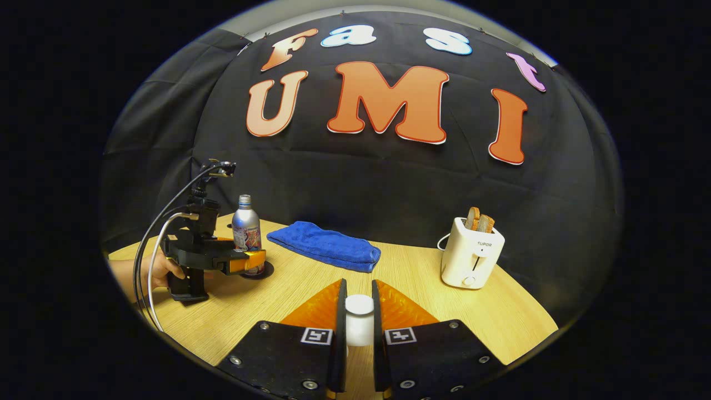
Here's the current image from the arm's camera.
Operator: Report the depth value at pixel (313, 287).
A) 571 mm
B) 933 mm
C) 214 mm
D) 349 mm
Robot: D) 349 mm
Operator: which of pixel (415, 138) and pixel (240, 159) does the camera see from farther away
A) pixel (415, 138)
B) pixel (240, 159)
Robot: B) pixel (240, 159)
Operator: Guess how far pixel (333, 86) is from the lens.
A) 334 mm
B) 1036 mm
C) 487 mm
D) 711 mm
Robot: C) 487 mm
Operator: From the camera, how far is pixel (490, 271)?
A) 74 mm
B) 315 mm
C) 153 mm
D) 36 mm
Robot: B) 315 mm
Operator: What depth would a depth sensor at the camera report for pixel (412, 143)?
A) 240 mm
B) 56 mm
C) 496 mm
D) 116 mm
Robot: C) 496 mm
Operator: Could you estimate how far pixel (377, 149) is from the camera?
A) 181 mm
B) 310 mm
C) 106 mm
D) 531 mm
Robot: D) 531 mm
